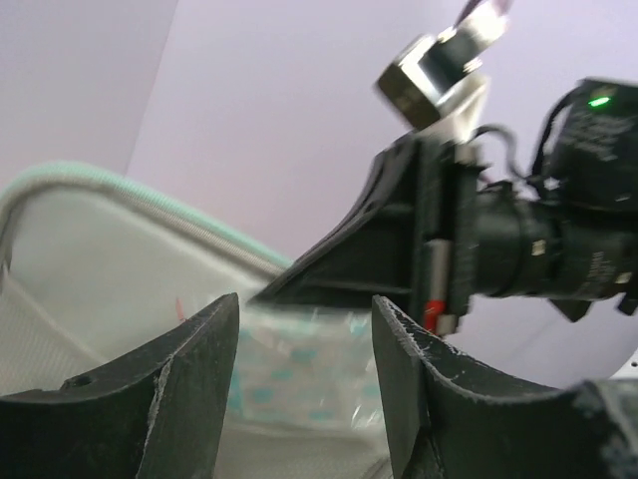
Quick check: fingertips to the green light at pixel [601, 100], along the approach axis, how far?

Roughly 9.5 centimeters.

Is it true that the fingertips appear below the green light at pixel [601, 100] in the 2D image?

Yes.

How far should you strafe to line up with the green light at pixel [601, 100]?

Estimate: 14.4 centimeters to the right.

